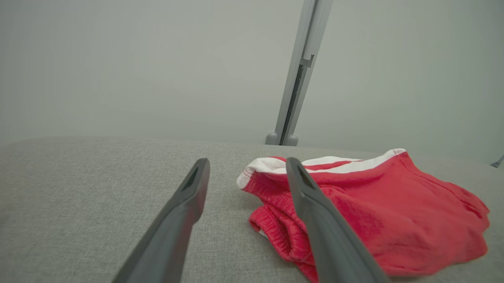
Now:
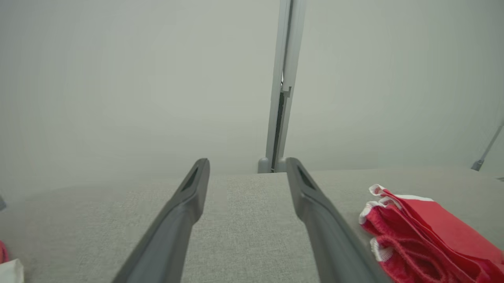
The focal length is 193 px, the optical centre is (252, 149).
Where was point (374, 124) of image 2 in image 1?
[396, 108]
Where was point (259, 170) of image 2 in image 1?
[267, 144]
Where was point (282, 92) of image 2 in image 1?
[302, 64]
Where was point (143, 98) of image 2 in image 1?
[149, 51]
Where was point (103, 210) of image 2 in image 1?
[94, 161]
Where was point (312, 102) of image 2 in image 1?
[333, 76]
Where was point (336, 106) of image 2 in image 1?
[358, 84]
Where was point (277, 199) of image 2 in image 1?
hidden
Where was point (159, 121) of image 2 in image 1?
[165, 79]
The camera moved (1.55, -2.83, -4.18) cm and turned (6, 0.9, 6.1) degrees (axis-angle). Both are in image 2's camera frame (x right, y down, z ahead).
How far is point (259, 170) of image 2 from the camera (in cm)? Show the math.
In image 1: (267, 144)
Lens distortion: small
Corrected for the turn = (267, 144) rotated by (-6, -0.9, -6.1) degrees = (264, 163)
Shift in y = 163 − 170 = -7 px, too small to triangulate
Depth by eye ≈ 76.3 cm
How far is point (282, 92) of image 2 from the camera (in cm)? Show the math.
In image 1: (302, 64)
Lens distortion: small
Corrected for the turn = (302, 64) rotated by (-6, -0.9, -6.1) degrees = (289, 83)
Shift in y = 83 − 92 = -9 px, too small to triangulate
Depth by eye ≈ 66.4 cm
